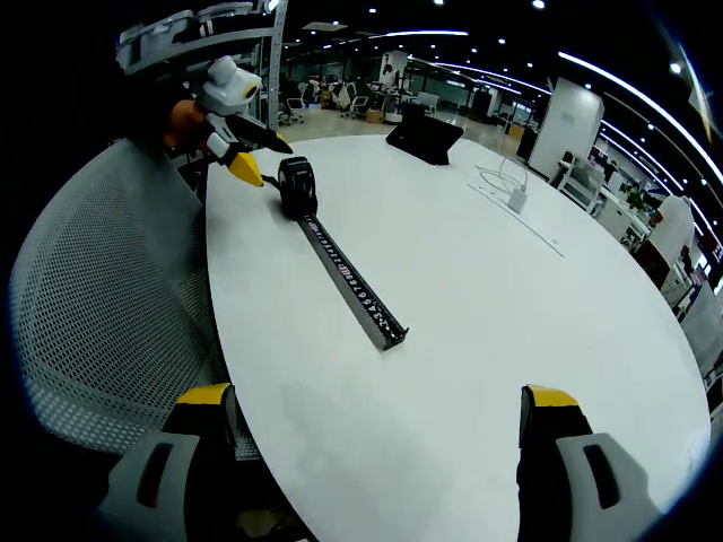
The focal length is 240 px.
Tell which is farther away: the surface at (341, 350) or the blade near (345, 271). Use a full sentence.

Between the surface at (341, 350) and the blade near (345, 271), the greater distance from the camera belongs to the blade near (345, 271).

how much deeper in the frame is the surface at (504, 153) than the surface at (303, 465)
Use a full sentence.

Along the optical axis, the surface at (504, 153) lies beyond the surface at (303, 465) by 159.2 in.

does the surface at (473, 285) sit further than 20 in away from the lens

No.

If you stretched a string from the surface at (272, 346) straight to the blade near (345, 271), how long would it be? Use a full sentence.

The distance of the surface at (272, 346) from the blade near (345, 271) is about 4.5 in.

how far is it the surface at (504, 153) to the surface at (261, 278)
Use a full sentence.

The straight-line distance between the surface at (504, 153) and the surface at (261, 278) is 224.2 in.

I want to know how far the surface at (272, 346) is from the camera. Use a full sentence.

The z-distance from the camera to the surface at (272, 346) is 8.3 in.

Camera-to-surface at (225, 154) range? Use a full sentence.

From the lens, the surface at (225, 154) is about 8.8 in away.

